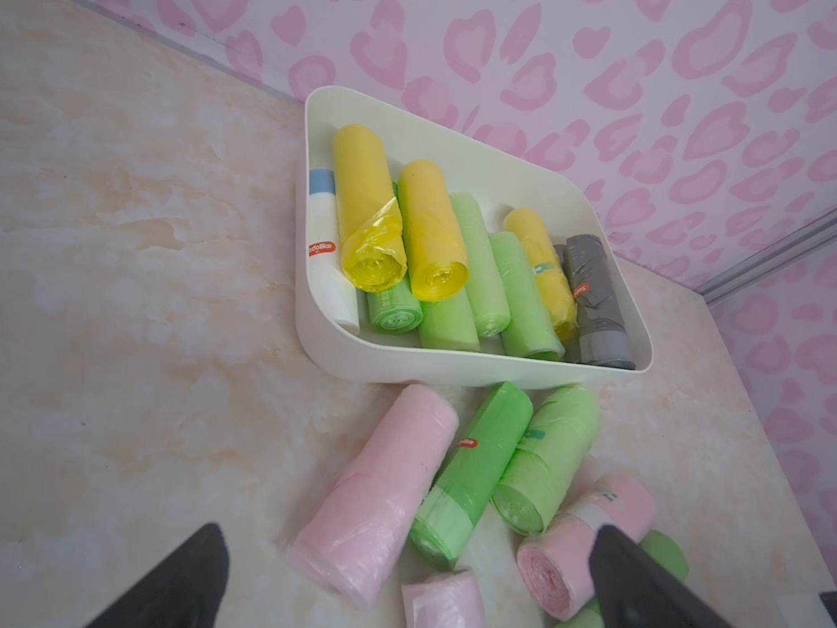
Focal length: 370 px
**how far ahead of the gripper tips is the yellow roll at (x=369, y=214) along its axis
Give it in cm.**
22.7

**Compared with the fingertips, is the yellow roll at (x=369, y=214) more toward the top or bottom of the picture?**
top

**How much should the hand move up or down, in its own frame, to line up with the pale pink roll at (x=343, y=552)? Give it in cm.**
down: 10.6

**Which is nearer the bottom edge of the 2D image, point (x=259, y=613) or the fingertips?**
point (x=259, y=613)

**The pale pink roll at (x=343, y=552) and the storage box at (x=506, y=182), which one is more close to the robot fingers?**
pale pink roll

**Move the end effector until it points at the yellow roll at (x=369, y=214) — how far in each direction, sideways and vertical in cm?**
left: 2.9 and up: 3.5

